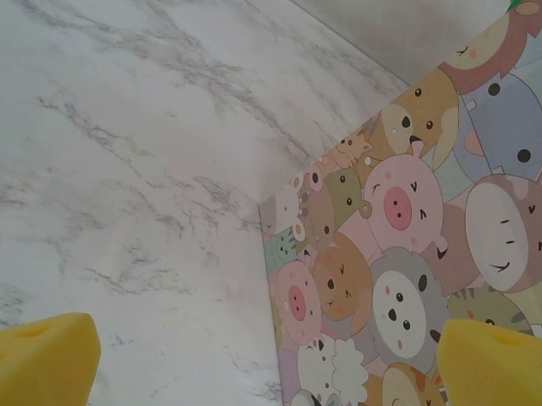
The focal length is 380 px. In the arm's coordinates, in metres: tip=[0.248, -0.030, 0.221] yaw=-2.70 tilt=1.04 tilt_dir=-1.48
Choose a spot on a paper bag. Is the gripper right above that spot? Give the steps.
Paper bag: at (414, 279)
Going straight down, the gripper lands at: (115, 370)
Gap right in the image ≈ 0.131 m
Gap up in the image ≈ 0.049 m
Image right, in the arm's axes = (cos(yaw), sin(yaw)) = (cos(-2.70), sin(-2.70)) = (-0.904, -0.427)
Image up, in the arm's axes = (-sin(yaw), cos(yaw)) = (0.427, -0.904)
Move = gap right * image right + gap up * image up = 0.131 * (-0.904, -0.427) + 0.049 * (0.427, -0.904) = (-0.098, -0.100) m
New position = tip + move = (0.248, -0.030) + (-0.098, -0.100) = (0.150, -0.130) m
Length of the move = sqrt((-0.098)^2 + (-0.100)^2) = 0.140 m
Lined up (within 0.02 m)? 0.140 >= 0.02, so no
